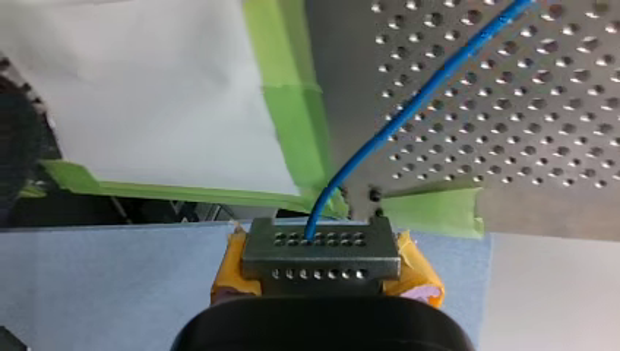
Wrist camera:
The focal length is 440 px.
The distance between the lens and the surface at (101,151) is 445 millimetres.
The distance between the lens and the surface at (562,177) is 313 millimetres.
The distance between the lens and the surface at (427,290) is 114 millimetres.
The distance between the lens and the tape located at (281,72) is 301 millimetres.
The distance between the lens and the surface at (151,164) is 434 millimetres.
